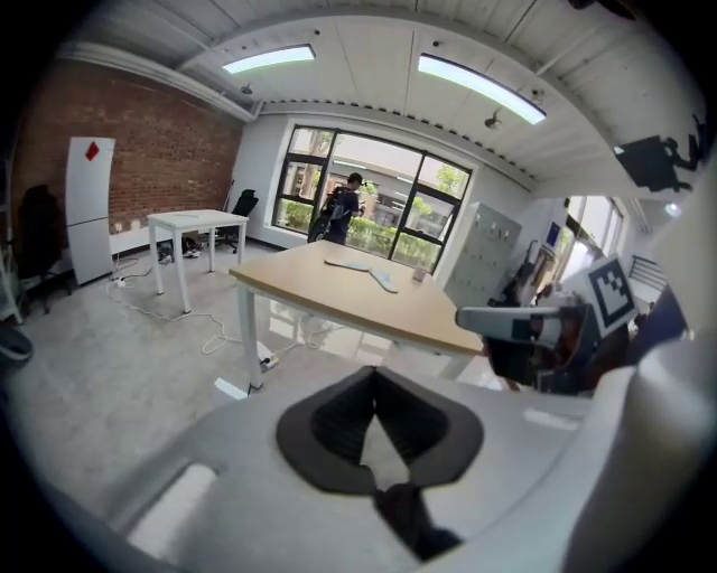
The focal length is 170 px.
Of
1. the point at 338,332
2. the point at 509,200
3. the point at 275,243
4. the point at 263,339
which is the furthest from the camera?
the point at 275,243

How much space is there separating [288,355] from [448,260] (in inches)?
98.75

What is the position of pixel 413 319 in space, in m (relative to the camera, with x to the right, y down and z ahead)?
(0.171, 0.127, 0.571)

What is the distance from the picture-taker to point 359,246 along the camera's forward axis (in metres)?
3.094

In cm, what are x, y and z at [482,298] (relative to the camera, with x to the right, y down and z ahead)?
(184.4, 23.5, 234.6)

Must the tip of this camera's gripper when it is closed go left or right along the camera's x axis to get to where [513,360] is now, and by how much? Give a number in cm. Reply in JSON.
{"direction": "right", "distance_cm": 17.7}

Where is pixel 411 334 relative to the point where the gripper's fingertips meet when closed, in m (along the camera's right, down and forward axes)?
(0.135, 0.103, 0.387)

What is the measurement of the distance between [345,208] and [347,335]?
1.448 meters

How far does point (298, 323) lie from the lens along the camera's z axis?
54.14 inches

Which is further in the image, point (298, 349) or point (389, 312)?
point (298, 349)

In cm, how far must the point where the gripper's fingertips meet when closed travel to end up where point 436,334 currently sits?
48.2

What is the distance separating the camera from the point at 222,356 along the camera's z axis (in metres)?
0.838

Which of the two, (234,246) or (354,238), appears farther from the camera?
(354,238)

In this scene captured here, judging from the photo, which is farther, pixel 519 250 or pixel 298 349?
pixel 519 250

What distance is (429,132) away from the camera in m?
1.927

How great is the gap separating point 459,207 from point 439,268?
1.113 metres

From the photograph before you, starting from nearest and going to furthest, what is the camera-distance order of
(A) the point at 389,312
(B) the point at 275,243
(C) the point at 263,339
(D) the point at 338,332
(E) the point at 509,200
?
1. (A) the point at 389,312
2. (C) the point at 263,339
3. (D) the point at 338,332
4. (E) the point at 509,200
5. (B) the point at 275,243

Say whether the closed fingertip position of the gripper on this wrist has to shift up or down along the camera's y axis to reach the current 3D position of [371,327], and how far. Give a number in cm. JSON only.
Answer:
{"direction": "down", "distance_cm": 8.3}

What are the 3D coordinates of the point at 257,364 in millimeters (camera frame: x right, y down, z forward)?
(-546, 410, 720)

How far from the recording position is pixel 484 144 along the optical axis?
180.2 cm

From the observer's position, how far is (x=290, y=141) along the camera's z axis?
2438 mm

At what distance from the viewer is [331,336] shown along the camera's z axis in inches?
53.72

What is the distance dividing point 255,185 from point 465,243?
3.717m

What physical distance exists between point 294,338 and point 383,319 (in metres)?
0.971

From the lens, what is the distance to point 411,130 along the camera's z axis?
196.6cm

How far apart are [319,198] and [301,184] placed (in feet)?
1.656

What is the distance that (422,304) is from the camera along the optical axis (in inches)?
28.06
